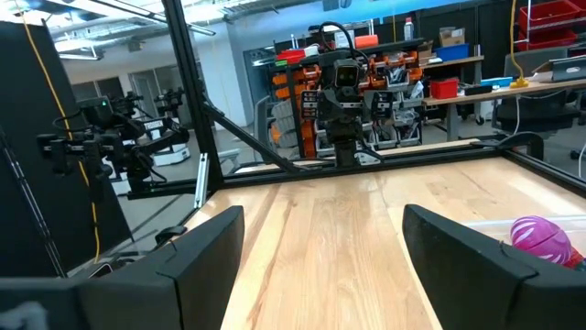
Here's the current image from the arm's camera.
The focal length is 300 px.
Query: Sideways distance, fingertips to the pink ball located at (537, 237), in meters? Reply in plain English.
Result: To line the gripper up with the pink ball located at (537, 237), it needs to move 0.244 m right.
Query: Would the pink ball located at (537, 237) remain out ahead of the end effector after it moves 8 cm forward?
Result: Yes.
